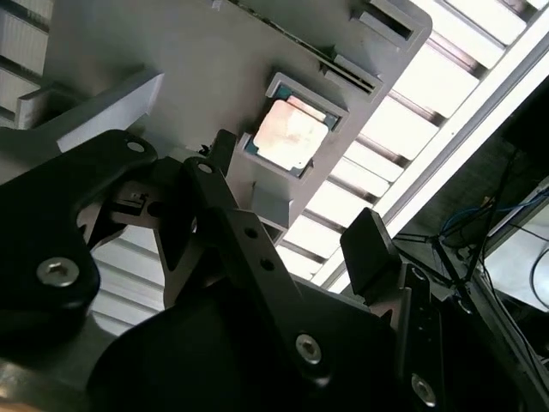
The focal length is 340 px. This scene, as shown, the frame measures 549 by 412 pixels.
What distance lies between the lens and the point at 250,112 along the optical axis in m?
0.25

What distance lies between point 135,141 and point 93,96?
0.18 metres

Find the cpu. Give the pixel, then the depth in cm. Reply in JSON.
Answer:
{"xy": [290, 133], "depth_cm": 23.7}

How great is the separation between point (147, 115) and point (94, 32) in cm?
6.1

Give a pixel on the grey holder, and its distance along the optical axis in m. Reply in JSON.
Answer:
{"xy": [171, 52], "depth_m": 0.227}

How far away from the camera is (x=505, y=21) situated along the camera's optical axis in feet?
0.70

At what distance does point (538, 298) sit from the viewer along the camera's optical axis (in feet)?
4.30

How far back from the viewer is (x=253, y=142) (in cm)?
24.4

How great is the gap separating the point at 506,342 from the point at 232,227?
1.24 metres

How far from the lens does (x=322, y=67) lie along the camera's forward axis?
220 mm

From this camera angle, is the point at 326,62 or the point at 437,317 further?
the point at 326,62

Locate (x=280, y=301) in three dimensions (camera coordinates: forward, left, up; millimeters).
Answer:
(70, -1, -20)

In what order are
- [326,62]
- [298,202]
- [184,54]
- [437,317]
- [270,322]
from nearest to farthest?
[270,322], [437,317], [326,62], [184,54], [298,202]

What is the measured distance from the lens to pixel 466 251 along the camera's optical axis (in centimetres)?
130.8

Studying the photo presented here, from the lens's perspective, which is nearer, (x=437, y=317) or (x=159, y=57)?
(x=437, y=317)

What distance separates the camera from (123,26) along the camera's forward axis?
0.720 feet

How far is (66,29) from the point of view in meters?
0.22

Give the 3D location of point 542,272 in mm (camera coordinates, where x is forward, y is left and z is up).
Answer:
(1236, -991, -251)

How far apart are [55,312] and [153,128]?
0.22m
